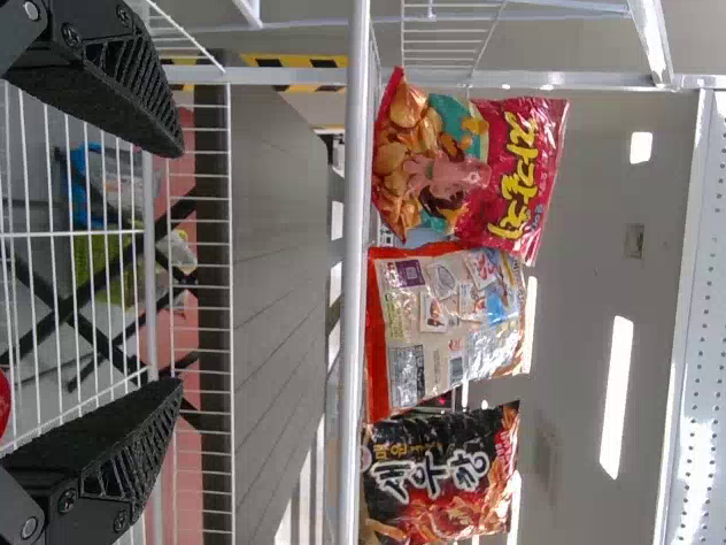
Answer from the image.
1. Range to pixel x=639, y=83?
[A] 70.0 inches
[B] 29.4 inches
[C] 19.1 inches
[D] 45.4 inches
[C]
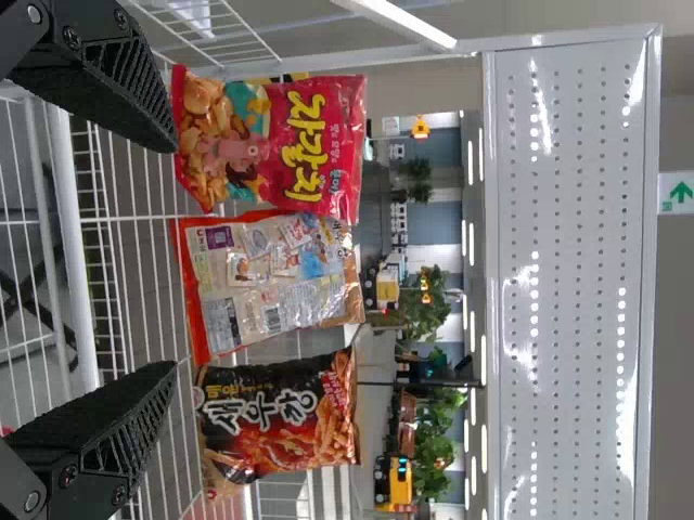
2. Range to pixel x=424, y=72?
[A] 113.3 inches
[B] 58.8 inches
[B]
